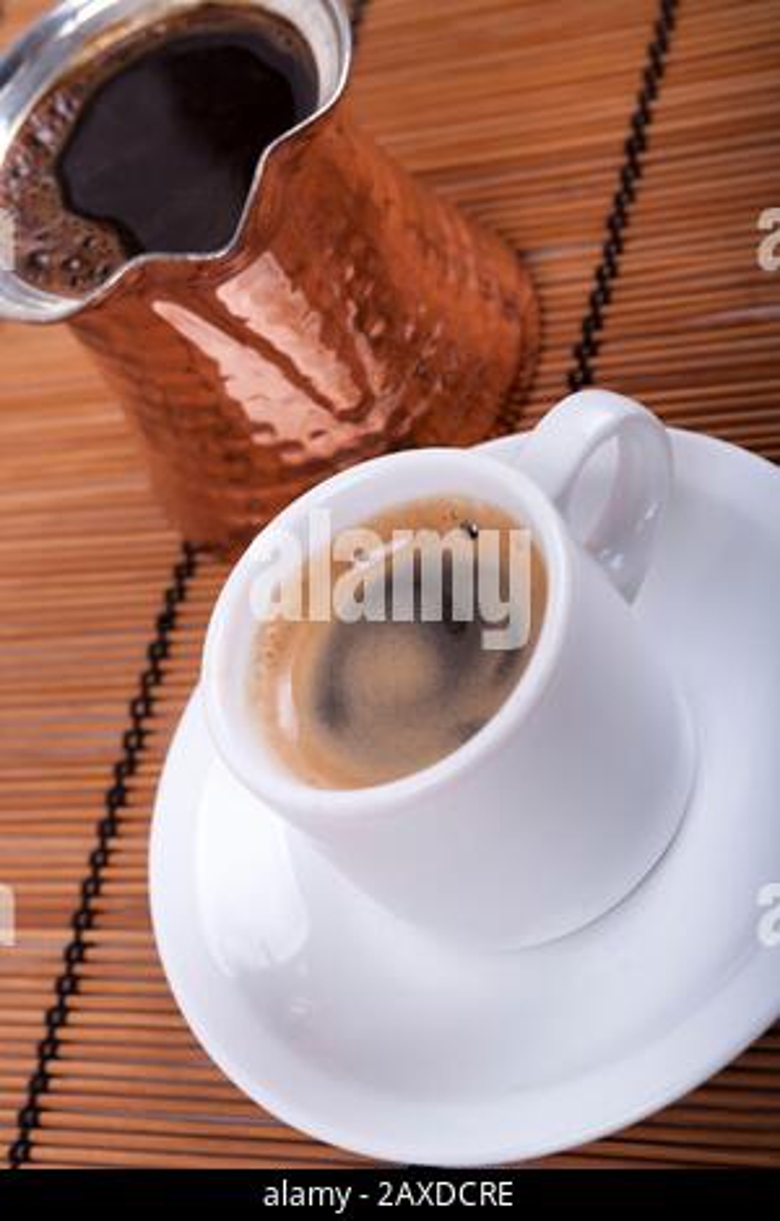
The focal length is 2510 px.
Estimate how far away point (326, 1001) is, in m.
0.411
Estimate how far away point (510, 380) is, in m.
0.498
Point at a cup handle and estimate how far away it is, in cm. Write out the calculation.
Position in the image: (630, 476)
Opposite edges: (575, 396), (640, 585)
Size in pixels = sqrt((640 - 575)^2 + (585 - 396)^2) = 200 px
Actual size ≈ 3.3 cm
Depth = focal length * actual size / size in pixels = 2510 * 3.3 / 200 = 41.4 cm
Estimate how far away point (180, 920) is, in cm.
42.2
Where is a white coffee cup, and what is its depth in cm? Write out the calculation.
Position in the image: (542, 744)
Opposite edges: (448, 936), (573, 396)
Size in pixels = sqrt((573 - 448)^2 + (936 - 396)^2) = 554 px
Actual size ≈ 8.6 cm
Depth = focal length * actual size / size in pixels = 2510 * 8.6 / 554 = 39.0 cm
